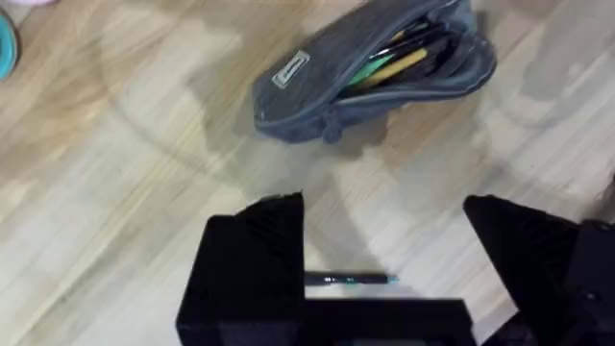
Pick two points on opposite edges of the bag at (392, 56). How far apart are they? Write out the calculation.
Actual span ≈ 23.0 cm
Edge pixels: (255, 106), (476, 27)
Span in pixels = sqrt((476 - 255)^2 + (106 - 27)^2) = 235 px
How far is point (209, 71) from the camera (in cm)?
34.4
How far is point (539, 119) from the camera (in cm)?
42.9
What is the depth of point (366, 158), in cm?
40.1
